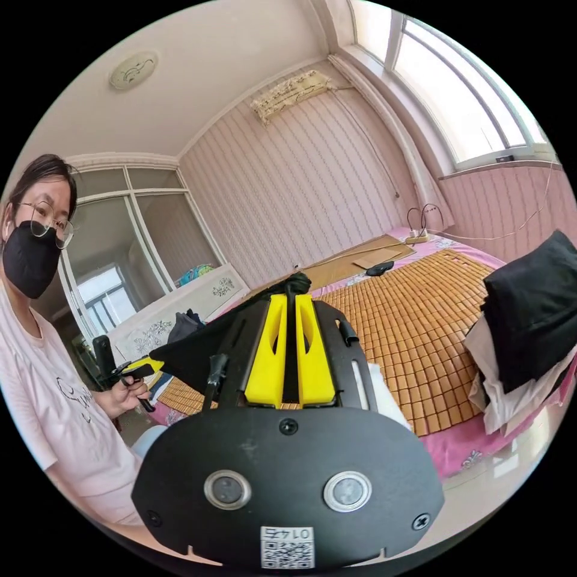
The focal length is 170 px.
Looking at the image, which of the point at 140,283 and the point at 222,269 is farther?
the point at 222,269

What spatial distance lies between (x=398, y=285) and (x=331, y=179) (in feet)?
4.958

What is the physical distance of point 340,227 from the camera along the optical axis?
70.34 inches

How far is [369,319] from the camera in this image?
59.9 centimetres

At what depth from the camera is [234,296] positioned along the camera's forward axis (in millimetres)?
2117

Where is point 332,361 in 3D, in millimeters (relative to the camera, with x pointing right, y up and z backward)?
(19, -30, -70)

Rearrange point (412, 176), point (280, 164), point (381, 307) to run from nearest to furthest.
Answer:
1. point (381, 307)
2. point (412, 176)
3. point (280, 164)

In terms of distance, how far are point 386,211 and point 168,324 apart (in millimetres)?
2519

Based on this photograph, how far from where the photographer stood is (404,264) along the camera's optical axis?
0.830 m

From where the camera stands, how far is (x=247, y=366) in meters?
0.067

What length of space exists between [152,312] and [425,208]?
2838 mm

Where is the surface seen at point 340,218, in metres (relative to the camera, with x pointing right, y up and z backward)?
(0.586, 0.857, -1.741)

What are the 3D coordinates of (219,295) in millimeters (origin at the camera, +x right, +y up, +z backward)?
(-842, -12, -1934)

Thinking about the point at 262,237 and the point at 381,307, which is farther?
the point at 262,237

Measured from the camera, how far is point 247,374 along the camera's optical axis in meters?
0.064

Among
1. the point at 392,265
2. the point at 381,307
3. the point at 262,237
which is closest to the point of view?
the point at 381,307

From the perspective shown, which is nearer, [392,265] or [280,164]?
[392,265]

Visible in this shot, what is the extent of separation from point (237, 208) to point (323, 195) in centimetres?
109.3

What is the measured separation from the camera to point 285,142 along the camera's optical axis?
57.75 inches

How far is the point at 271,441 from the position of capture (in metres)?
0.040

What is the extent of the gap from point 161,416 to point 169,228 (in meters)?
2.138

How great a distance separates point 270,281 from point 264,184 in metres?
1.248

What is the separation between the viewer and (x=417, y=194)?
1.285 meters
